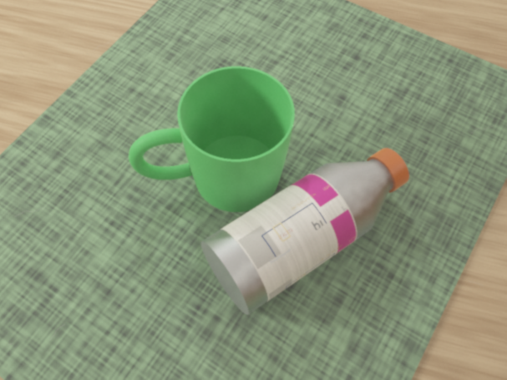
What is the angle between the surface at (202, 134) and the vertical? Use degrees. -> 5
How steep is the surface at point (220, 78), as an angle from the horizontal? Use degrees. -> 89
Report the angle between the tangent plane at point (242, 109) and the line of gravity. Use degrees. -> 4
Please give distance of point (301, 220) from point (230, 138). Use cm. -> 11.7
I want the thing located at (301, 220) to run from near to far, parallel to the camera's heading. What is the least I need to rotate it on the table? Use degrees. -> 53
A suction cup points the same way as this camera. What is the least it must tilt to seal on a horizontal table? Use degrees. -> 28
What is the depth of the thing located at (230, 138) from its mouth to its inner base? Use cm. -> 7.6
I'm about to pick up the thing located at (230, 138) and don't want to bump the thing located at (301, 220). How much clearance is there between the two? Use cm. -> 0.9
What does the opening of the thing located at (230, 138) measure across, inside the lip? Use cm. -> 7.3
